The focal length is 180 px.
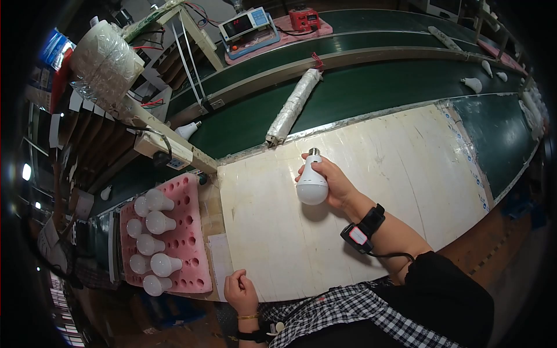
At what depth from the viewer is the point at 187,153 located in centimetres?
34.3

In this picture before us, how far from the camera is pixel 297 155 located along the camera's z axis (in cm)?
46.3

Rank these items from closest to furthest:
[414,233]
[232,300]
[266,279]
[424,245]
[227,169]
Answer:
[424,245] → [414,233] → [232,300] → [266,279] → [227,169]

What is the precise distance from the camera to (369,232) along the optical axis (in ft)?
1.014

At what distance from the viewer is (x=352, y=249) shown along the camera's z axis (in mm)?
355

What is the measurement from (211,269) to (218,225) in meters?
0.130

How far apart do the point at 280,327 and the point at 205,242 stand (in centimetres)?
31.0

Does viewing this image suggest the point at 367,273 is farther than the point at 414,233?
Yes

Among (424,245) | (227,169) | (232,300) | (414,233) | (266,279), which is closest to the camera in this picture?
(424,245)

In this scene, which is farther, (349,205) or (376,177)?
(376,177)

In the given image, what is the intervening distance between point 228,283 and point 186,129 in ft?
1.747

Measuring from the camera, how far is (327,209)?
398 millimetres

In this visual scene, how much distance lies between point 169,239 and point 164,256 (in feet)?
0.324

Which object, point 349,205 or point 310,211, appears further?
point 310,211

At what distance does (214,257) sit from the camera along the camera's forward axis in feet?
1.389

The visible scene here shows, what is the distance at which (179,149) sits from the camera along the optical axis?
320mm

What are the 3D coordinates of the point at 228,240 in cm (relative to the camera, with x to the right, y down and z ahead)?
(-14.8, 17.2, 42.9)

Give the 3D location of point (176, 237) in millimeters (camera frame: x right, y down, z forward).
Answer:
(-324, 187, 436)

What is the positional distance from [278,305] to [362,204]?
331 millimetres

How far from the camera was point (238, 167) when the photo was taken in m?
0.490

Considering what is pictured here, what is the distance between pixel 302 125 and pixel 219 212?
0.340 m

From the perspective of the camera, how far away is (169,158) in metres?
0.271

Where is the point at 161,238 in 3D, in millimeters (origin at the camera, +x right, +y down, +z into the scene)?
(-394, 204, 444)
